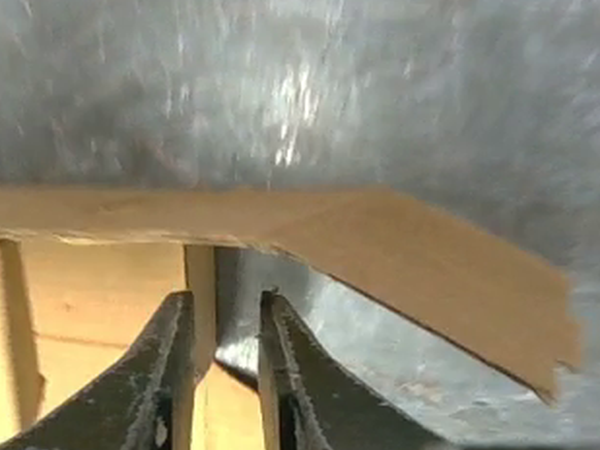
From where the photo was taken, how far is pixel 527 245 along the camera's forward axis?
7.63 inches

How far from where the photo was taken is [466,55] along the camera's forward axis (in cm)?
19.2

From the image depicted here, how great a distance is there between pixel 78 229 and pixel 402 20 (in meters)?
0.103

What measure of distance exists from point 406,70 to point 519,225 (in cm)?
4.8

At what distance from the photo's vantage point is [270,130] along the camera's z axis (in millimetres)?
213

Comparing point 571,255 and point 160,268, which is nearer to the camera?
point 571,255

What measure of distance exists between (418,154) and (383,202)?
0.023 m

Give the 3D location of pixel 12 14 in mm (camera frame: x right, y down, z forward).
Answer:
(-93, -68, 239)

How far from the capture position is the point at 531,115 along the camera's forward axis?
7.44 inches

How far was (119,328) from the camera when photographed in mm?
238

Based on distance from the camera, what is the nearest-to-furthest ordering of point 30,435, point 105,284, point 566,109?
1. point 30,435
2. point 566,109
3. point 105,284

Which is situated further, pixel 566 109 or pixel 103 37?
pixel 103 37

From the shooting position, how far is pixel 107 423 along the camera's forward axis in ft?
0.279

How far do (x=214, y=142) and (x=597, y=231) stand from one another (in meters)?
0.104

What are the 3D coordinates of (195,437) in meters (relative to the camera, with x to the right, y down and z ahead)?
(-0.033, 0.066, 0.236)

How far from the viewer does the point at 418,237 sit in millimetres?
170

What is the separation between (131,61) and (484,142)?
0.347ft

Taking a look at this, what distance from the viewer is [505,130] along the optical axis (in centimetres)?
19.1

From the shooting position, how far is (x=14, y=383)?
5.86 inches

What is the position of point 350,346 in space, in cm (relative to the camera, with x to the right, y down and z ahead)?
(1.4, 3.4, 21.4)

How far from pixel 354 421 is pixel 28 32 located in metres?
0.196

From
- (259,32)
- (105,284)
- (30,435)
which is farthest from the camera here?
(105,284)

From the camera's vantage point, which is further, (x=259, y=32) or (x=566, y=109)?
(x=259, y=32)
